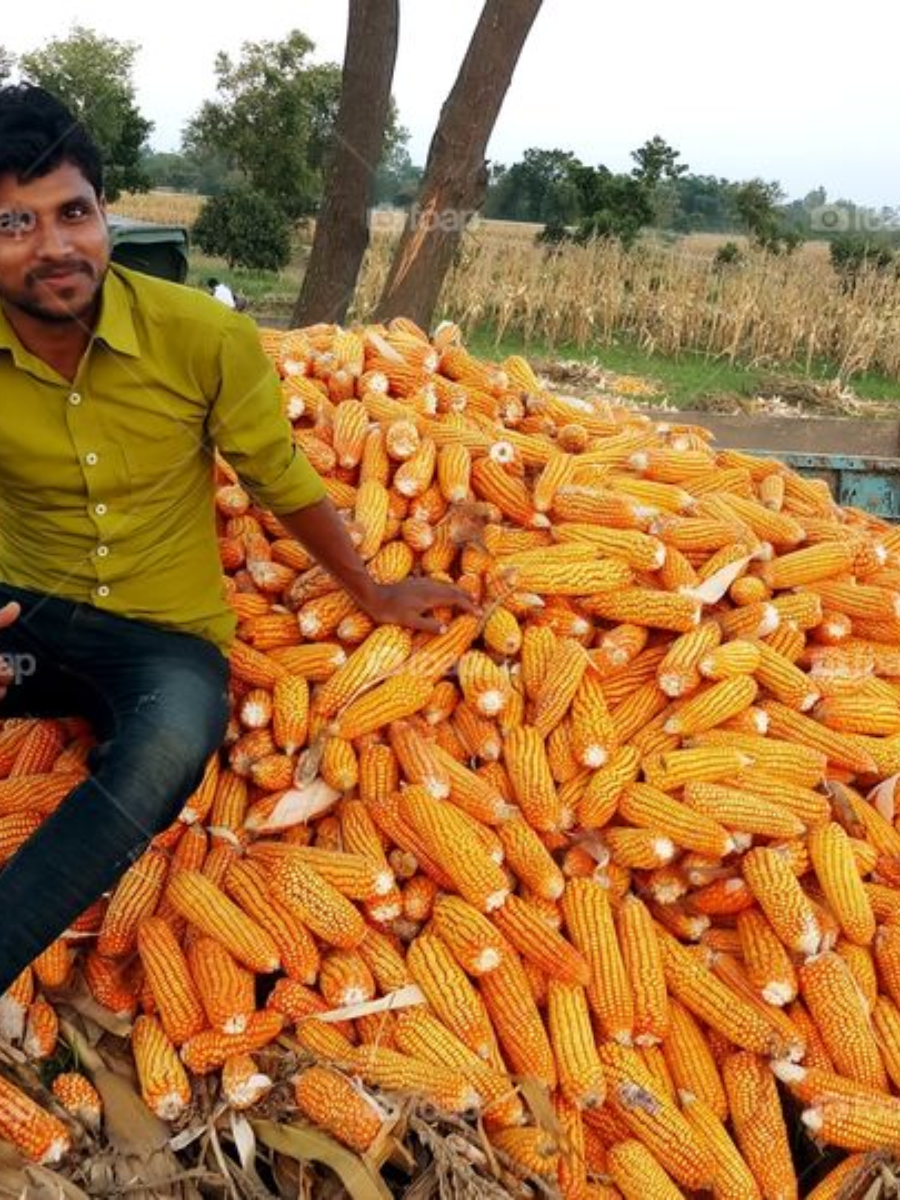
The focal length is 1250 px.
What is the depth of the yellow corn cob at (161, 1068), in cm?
263.5
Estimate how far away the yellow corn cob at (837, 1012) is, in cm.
275.8
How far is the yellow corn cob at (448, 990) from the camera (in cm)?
277.0
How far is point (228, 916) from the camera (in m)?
2.791
